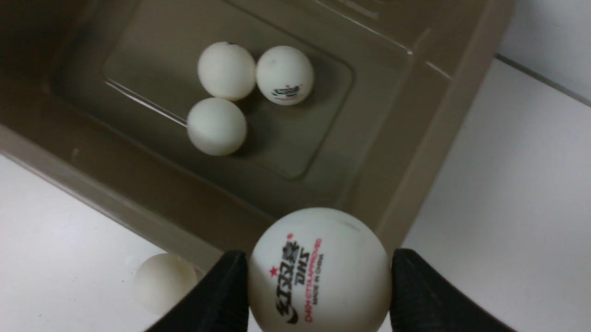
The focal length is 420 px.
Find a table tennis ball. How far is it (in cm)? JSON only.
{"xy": [319, 265], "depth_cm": 10.1}
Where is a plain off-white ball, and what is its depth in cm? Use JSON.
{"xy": [226, 66], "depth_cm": 27.4}
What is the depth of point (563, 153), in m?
0.300
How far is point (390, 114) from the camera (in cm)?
29.9
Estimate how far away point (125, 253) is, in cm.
30.2
